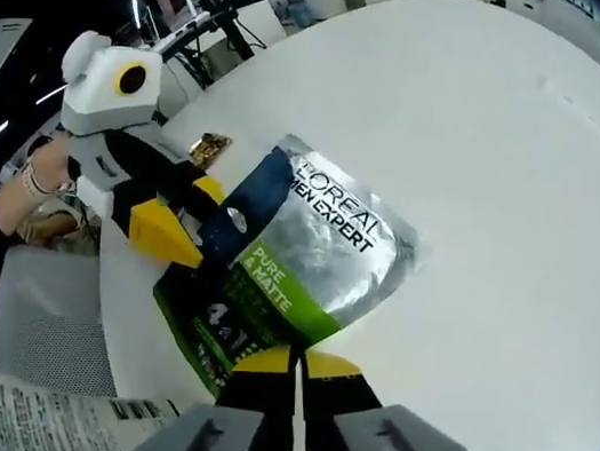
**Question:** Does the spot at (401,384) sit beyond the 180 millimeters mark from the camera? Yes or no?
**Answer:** No

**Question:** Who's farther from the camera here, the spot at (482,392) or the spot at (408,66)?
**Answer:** The spot at (408,66)

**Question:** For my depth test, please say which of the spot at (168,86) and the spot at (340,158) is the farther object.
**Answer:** The spot at (168,86)

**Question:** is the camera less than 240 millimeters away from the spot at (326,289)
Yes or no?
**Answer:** Yes

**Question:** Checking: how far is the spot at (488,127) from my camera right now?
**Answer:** Approximately 135 millimeters

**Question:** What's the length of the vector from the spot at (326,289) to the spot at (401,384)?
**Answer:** Approximately 64 millimeters

